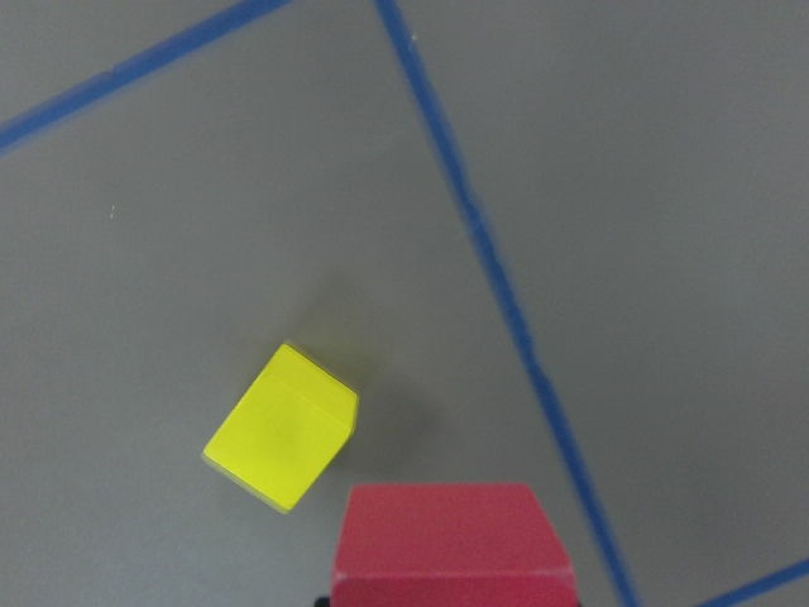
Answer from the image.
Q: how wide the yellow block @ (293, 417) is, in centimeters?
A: approx. 4.8 cm
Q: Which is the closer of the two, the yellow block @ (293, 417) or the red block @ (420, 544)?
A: the red block
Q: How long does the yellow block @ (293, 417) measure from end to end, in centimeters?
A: approx. 7.0 cm
